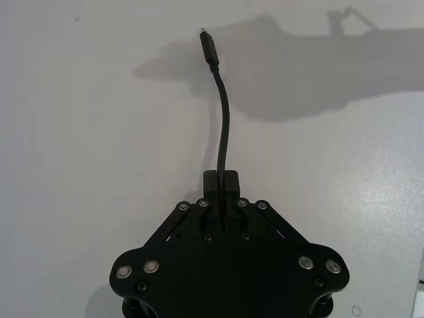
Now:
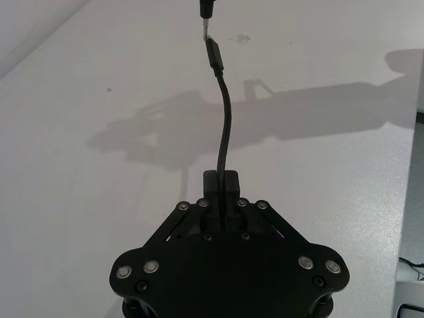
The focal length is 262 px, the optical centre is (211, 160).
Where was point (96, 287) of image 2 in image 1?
[56, 252]
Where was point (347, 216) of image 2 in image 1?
[369, 180]
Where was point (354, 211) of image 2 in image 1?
[378, 173]
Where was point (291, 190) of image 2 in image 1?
[302, 145]
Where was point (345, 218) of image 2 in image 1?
[367, 182]
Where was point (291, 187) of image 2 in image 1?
[302, 141]
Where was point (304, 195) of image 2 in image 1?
[317, 152]
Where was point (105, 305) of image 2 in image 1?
[66, 274]
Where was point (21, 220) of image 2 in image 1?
out of view
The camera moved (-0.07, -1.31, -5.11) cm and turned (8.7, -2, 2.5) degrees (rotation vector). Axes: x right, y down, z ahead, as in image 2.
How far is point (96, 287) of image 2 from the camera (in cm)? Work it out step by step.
Same point in image 1: (56, 252)
Lens distortion: small
Corrected for the turn = (56, 252) rotated by (-8.7, 2, -2.5) degrees = (63, 304)
Disparity in x = 63 − 96 = -33 px
Pixels from centre = 63 − 211 = -148 px
Depth = (focal length × move right − pixels from centre × move ahead) ÷ disparity = (262 × (-0.07) − (-148) × (-5.11)) ÷ (-33) = (-18.34 − 756.28) ÷ (-33) = -774.62 ÷ (-33) = 23.5 cm
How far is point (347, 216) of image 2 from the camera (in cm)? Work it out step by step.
Same point in image 1: (369, 180)
Lens distortion: small
Corrected for the turn = (369, 180) rotated by (-8.7, 2, -2.5) degrees = (387, 214)
Disparity in x = 387 − 347 = 40 px
Pixels from centre = 387 − 211 = 176 px
Depth = (focal length × move right − pixels from centre × move ahead) ÷ disparity = (262 × (-0.07) − 176 × (-5.11)) ÷ 40 = (-18.34 − (-899.36)) ÷ 40 = 881.02 ÷ 40 = 22.0 cm
